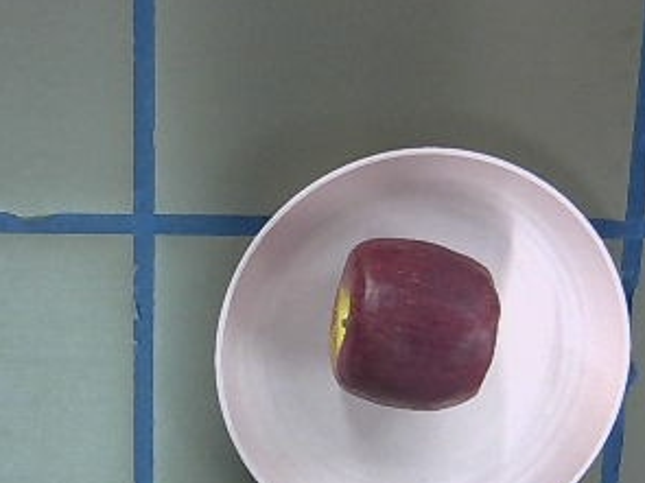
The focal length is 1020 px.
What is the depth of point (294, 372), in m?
0.507
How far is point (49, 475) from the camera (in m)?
0.518
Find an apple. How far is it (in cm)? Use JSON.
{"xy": [418, 309], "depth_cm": 42.9}
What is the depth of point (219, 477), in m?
0.522
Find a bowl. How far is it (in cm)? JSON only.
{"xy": [388, 481], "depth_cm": 52.0}
